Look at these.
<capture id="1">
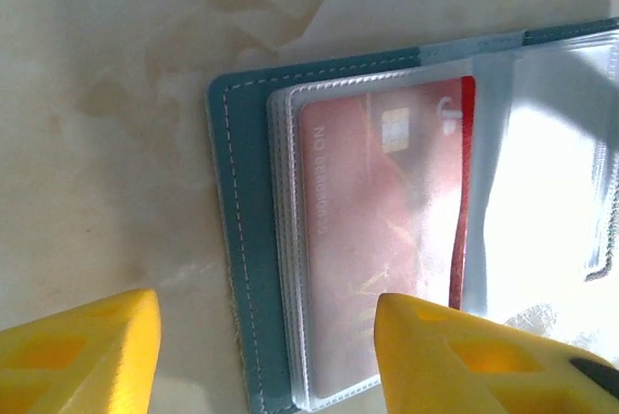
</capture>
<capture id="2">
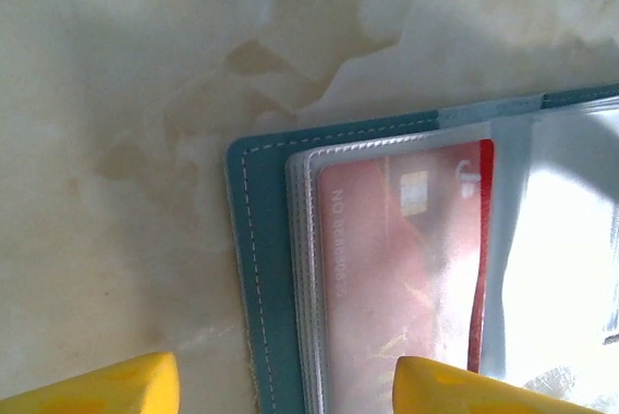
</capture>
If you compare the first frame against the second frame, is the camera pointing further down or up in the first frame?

down

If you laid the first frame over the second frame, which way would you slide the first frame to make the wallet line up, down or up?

down

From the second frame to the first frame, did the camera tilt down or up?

down

